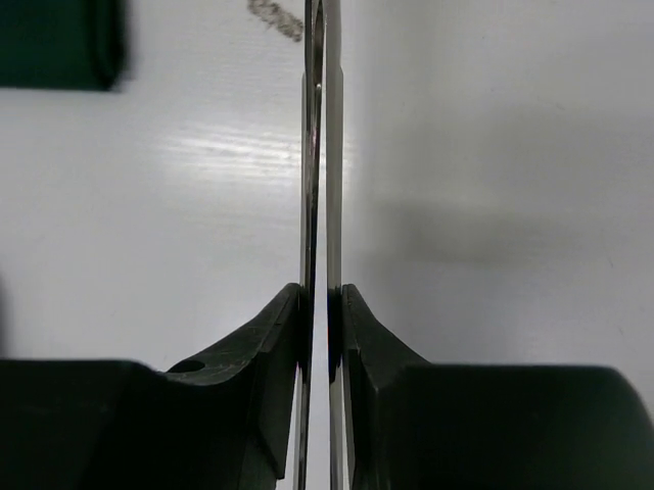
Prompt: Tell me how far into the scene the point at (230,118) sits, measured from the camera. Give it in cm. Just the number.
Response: 19.8

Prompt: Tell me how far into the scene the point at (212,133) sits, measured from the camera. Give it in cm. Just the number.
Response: 20.0

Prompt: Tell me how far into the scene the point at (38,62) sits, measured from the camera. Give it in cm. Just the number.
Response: 19.6

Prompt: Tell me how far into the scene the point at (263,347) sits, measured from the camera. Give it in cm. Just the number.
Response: 8.7

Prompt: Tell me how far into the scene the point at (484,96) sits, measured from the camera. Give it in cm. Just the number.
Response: 18.0

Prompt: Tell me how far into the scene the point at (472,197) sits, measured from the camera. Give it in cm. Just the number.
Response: 19.0

